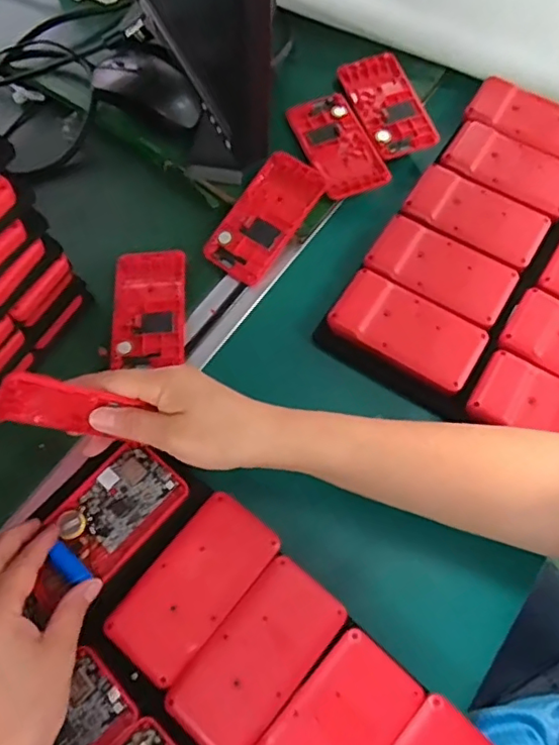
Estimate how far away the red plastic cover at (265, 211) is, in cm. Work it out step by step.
Endpoints: (306, 163), (225, 272)
Actual span ≈ 12.3 cm
Apparent span = √((306 - 225)² + (272 - 163)²) = 136 px
Focal length ≈ 570 px
Depth = focal length · actual span / apparent span = 570 · 12.3 / 136 = 51.6 cm
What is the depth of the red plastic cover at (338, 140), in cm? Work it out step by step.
Endpoints: (312, 100), (365, 192)
Actual span ≈ 10.1 cm
Apparent span = √((365 - 312)² + (192 - 100)²) = 106 px
Depth = focal length · actual span / apparent span = 570 · 10.1 / 106 = 54.3 cm
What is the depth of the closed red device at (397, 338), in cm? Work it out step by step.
Endpoints: (340, 296), (474, 367)
Actual span ≈ 12.6 cm
Apparent span = √((474 - 340)² + (367 - 296)²) = 152 px
Depth = focal length · actual span / apparent span = 570 · 12.6 / 152 = 47.2 cm
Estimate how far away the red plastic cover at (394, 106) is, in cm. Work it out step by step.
Endpoints: (361, 59), (416, 152)
Actual span ≈ 10.5 cm
Apparent span = √((416 - 361)² + (152 - 59)²) = 108 px
Depth = focal length · actual span / apparent span = 570 · 10.5 / 108 = 55.4 cm
